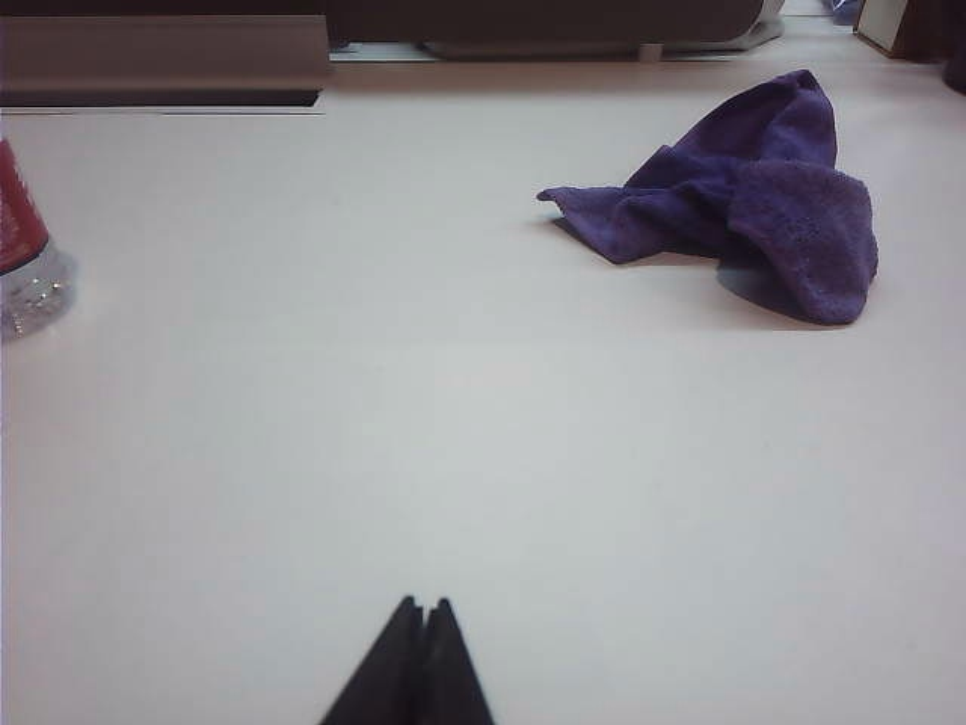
the crumpled purple cloth near 740,198 horizontal side vs hand: Right
approach-axis distance from fingertips to the crumpled purple cloth near 740,198: 29 cm
